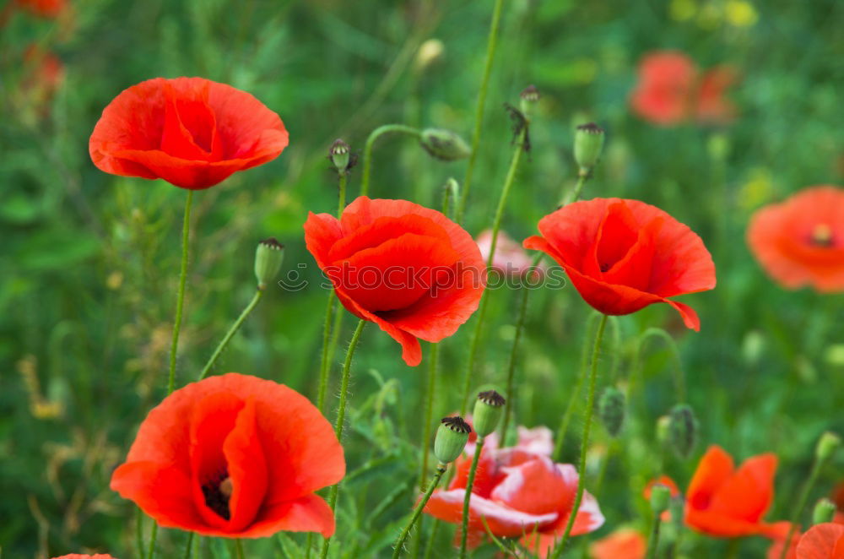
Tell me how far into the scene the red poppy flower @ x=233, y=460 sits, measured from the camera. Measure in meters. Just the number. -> 0.395
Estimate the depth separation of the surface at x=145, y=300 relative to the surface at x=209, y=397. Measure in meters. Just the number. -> 0.261
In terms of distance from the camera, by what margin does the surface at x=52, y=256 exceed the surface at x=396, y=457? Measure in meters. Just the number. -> 0.233
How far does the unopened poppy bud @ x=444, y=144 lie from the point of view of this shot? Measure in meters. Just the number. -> 0.536
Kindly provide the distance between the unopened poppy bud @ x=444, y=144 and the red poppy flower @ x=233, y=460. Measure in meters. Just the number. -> 0.182
